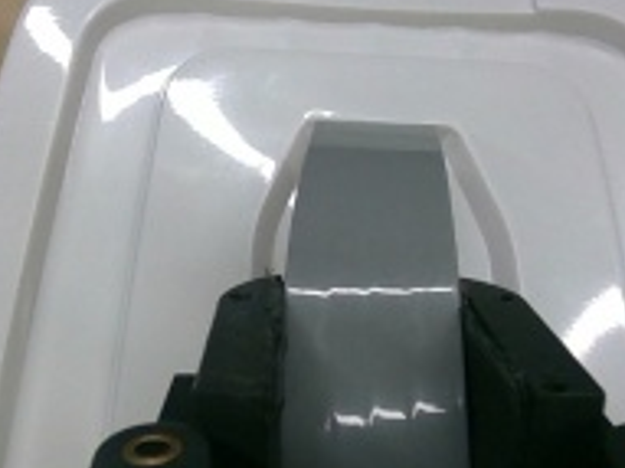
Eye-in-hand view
### What distance separates the white lid at x=103, y=224 from the camera? (Unit: cm) Tell me briefly.
From where the picture was taken, the white lid at x=103, y=224 is about 14.3cm away.

### What distance separates the point at x=263, y=342 from the camera? (Unit: cm) Tell me briefly.
From where the picture was taken, the point at x=263, y=342 is about 8.1cm away.

### What distance separates the point at x=119, y=96 from the camera? (Unit: cm) Tell me briefly.
From where the picture was taken, the point at x=119, y=96 is about 16.5cm away.

### What distance separates the point at x=512, y=378 from the camera? (Unit: cm) Tell me briefly.
From where the picture was taken, the point at x=512, y=378 is about 7.5cm away.

### What distance separates the point at x=227, y=112 from the camera? (Unit: cm) Tell me briefly.
From where the picture was taken, the point at x=227, y=112 is about 16.5cm away.

### What distance separates the point at x=561, y=374 from the camera? (Unit: cm) Tell me briefly.
From where the picture was taken, the point at x=561, y=374 is about 7.4cm away.

### Say whether the point at x=469, y=309 is located less than 14cm from the camera that shot this. Yes or no?
yes

